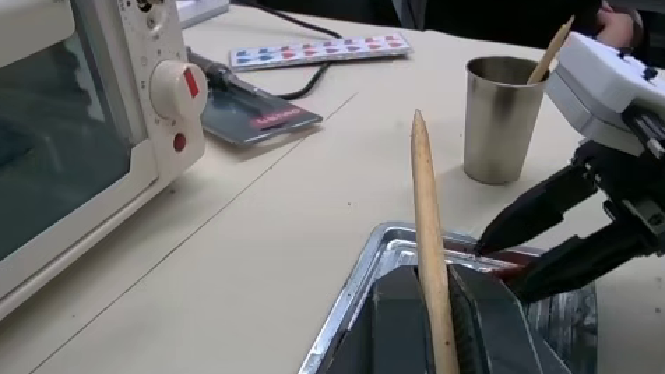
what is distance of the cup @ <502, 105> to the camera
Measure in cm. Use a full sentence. From where the picture was taken, the cup @ <502, 105> is about 41.7 cm away.
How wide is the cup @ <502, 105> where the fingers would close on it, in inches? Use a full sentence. The breadth of the cup @ <502, 105> is about 2.1 in.
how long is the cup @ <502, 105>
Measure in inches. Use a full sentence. The maximum extent of the cup @ <502, 105> is roughly 4.3 in.
